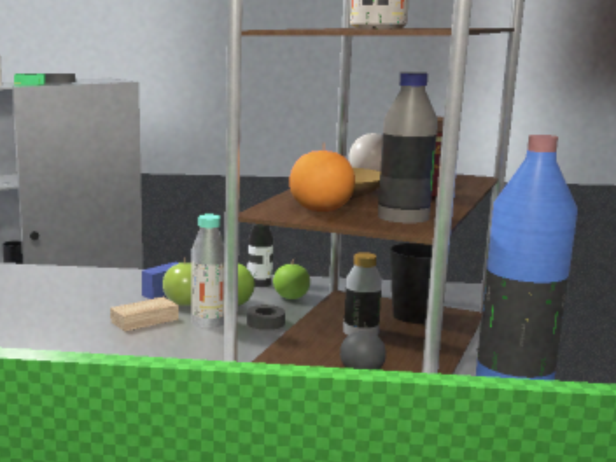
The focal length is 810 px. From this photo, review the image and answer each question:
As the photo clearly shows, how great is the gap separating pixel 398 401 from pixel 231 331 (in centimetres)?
39.5

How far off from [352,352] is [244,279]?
29.6 centimetres

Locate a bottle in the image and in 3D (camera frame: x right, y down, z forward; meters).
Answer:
(363, 296), at (0.075, 0.092, 1.148)

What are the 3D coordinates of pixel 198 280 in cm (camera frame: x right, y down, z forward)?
(-15.9, 7.3, 117.0)

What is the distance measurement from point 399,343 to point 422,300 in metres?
0.097

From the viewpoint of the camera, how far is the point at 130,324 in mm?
1156

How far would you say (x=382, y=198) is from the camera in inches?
37.56

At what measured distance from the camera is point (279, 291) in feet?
4.305

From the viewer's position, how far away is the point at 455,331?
1.206m

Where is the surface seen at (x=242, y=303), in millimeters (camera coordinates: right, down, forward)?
(-103, 115, 1267)

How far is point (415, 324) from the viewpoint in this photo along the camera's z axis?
122.6 cm

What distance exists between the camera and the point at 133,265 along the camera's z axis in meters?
2.581

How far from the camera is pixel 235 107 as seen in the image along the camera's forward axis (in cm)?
91.0

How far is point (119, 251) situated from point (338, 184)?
1.711 meters

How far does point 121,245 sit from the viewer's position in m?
2.536
